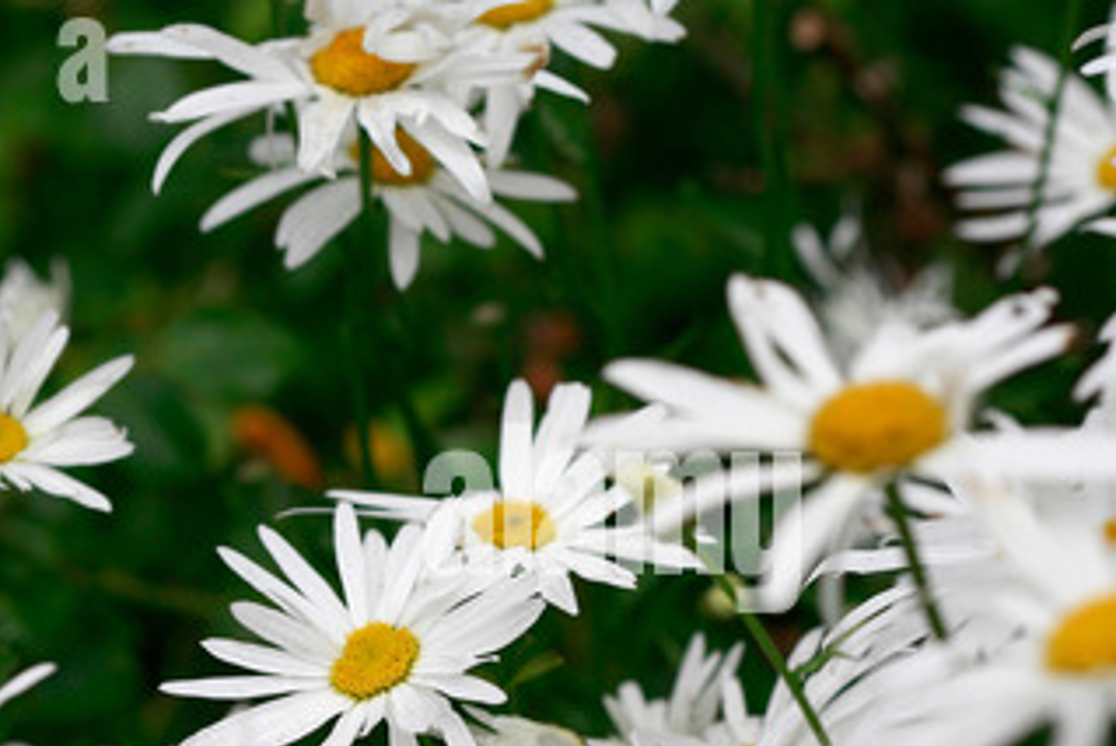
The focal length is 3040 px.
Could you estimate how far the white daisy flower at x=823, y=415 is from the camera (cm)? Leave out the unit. 42.3
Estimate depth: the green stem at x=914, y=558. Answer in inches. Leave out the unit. 16.2
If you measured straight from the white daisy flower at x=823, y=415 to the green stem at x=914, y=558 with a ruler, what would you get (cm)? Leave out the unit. 2.6
